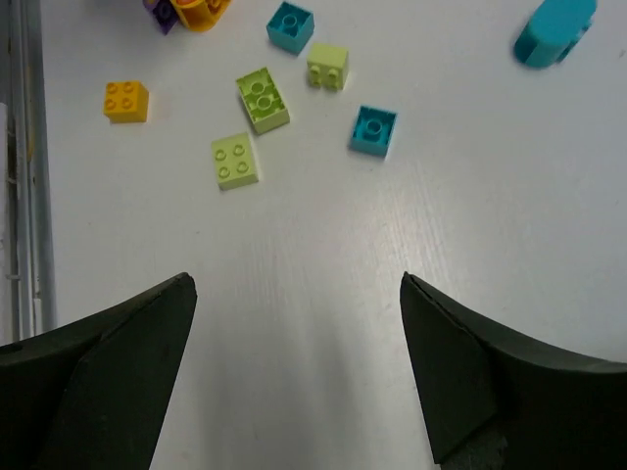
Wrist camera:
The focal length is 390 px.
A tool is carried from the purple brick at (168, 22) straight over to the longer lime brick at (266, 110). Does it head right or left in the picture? right
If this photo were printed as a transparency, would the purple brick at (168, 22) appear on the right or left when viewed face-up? left
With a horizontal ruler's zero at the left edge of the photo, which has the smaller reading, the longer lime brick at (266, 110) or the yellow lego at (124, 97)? the yellow lego
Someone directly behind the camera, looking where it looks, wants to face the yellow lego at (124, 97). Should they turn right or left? left
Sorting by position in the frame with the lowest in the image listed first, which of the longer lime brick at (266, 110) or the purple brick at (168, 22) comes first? the longer lime brick
